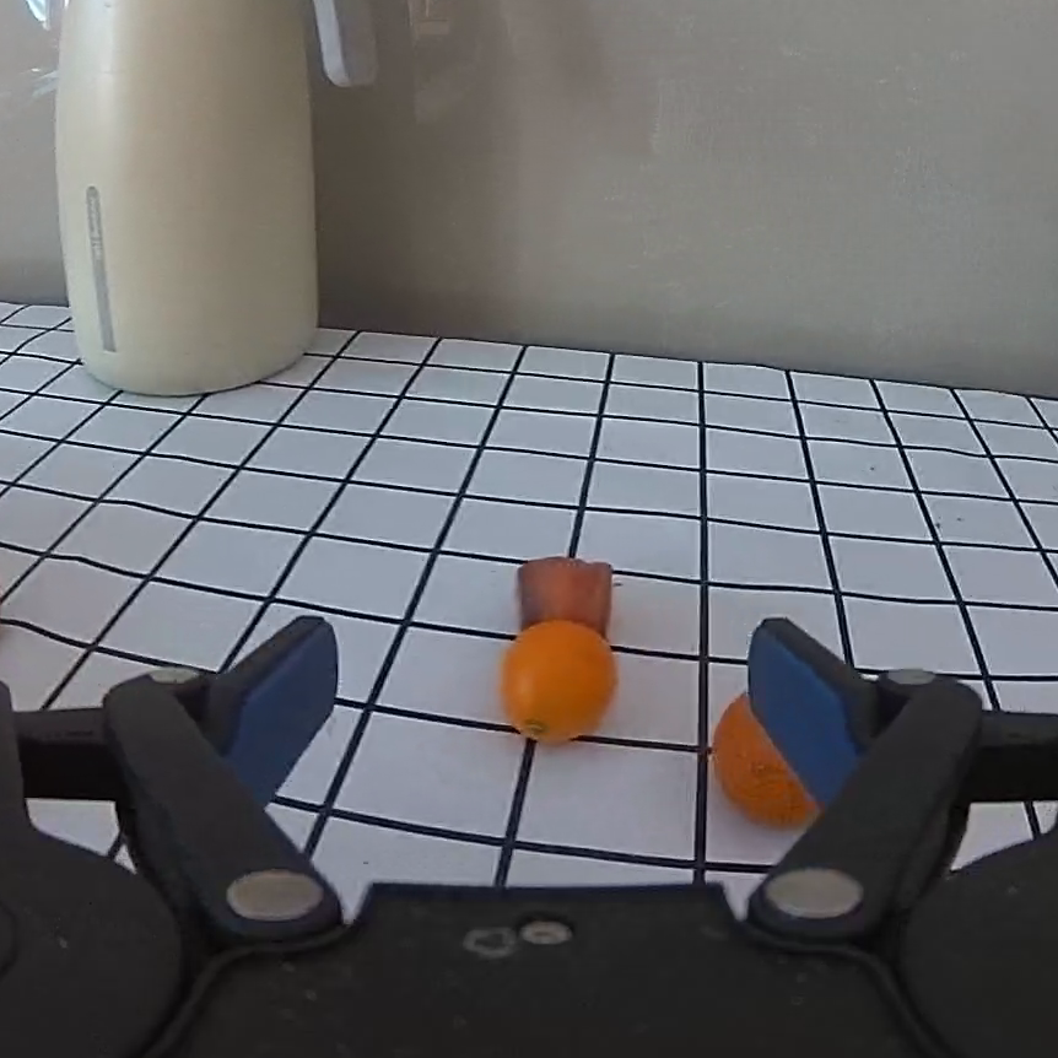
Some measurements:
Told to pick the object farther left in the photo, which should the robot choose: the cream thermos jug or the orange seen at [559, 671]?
the cream thermos jug
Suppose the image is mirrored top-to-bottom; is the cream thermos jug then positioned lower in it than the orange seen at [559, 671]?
yes
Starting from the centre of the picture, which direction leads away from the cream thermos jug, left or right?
right
